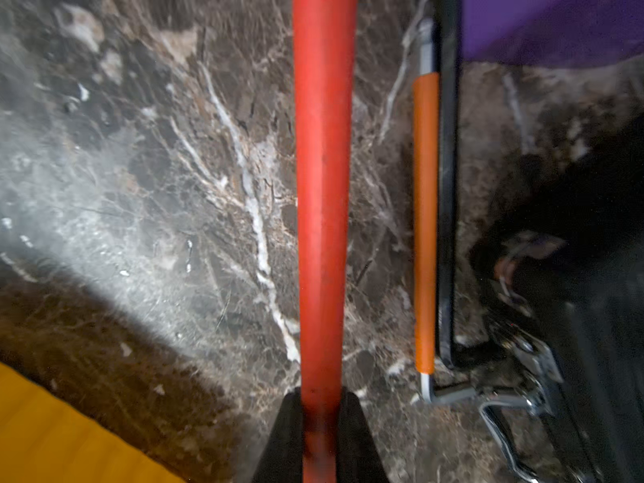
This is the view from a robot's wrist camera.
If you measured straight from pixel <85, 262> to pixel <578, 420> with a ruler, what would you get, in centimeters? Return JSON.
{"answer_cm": 26.2}

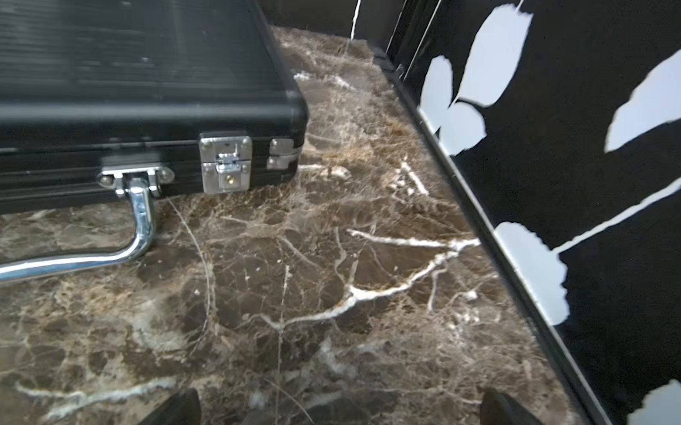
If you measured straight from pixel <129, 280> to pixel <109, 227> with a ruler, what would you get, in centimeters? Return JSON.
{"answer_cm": 3.5}

